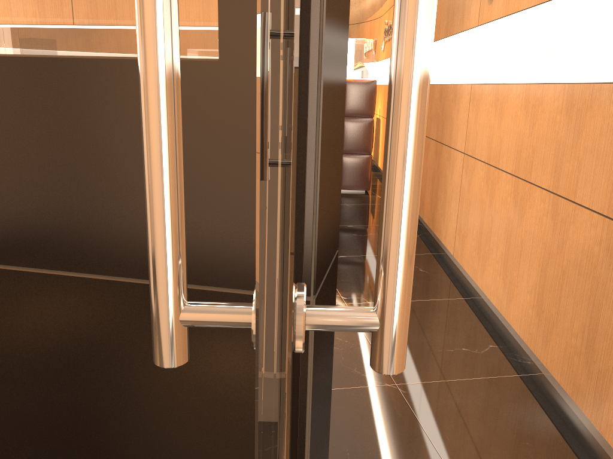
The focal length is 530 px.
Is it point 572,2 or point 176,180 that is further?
point 572,2

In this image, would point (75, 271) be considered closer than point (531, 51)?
Yes

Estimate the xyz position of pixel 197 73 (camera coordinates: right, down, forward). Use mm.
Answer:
(-231, -333, 1130)

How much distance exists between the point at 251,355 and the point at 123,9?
2.72ft

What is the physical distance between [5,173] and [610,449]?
235cm

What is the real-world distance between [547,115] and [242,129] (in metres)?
2.06

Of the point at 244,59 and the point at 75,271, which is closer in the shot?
the point at 244,59

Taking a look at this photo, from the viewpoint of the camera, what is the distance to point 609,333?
2.07m

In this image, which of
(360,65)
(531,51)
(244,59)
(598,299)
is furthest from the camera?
(360,65)

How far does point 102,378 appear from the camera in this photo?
138 centimetres

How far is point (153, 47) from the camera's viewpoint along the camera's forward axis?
30 cm

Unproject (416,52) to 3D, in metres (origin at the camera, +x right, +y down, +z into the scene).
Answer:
(0.06, -0.10, 0.30)

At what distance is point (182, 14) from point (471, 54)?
11.0 ft

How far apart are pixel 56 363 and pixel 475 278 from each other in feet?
9.72

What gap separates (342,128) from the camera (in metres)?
1.45

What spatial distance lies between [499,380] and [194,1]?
7.64 ft

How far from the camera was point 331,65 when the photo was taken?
3.88ft

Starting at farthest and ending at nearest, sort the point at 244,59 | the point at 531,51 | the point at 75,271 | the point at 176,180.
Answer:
the point at 531,51
the point at 75,271
the point at 244,59
the point at 176,180

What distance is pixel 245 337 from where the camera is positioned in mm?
1271

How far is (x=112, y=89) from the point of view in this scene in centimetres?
118

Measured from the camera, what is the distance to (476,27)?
389cm

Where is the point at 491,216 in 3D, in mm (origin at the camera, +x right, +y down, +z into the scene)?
(1194, -83, 3432)

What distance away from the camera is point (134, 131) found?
1.19m
